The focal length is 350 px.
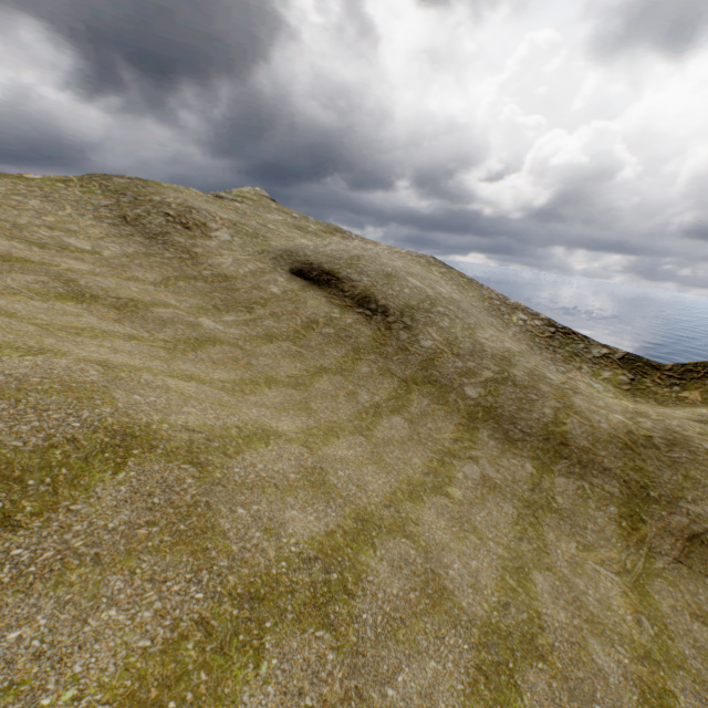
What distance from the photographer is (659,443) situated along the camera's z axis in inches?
599

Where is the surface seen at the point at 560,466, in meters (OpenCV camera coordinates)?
(8.04, 4.38, 13.80)

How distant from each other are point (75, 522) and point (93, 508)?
0.25 metres

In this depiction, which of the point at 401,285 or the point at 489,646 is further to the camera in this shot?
the point at 401,285

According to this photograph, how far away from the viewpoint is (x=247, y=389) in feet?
37.3

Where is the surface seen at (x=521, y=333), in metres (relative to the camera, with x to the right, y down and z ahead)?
(16.26, -1.99, 34.34)

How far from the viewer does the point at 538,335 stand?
35594 millimetres

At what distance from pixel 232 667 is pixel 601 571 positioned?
10.9m

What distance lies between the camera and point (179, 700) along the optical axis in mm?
3543

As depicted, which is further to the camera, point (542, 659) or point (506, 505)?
point (506, 505)

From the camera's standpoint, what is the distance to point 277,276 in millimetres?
22641

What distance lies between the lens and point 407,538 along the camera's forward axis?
7.77m

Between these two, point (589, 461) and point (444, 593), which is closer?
point (444, 593)

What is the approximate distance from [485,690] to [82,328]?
12371mm

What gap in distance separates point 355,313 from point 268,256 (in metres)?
9.39

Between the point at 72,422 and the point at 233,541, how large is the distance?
122 inches

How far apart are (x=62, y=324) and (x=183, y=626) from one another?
29.6 feet

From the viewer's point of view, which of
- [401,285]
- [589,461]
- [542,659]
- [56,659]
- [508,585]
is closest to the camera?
[56,659]

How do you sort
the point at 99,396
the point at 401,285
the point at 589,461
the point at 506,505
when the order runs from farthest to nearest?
1. the point at 401,285
2. the point at 589,461
3. the point at 506,505
4. the point at 99,396

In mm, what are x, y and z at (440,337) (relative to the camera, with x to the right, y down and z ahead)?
(4906, -906, 20000)

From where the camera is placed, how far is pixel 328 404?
12953 millimetres

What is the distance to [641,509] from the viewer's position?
12586 millimetres

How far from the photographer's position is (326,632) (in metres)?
4.98
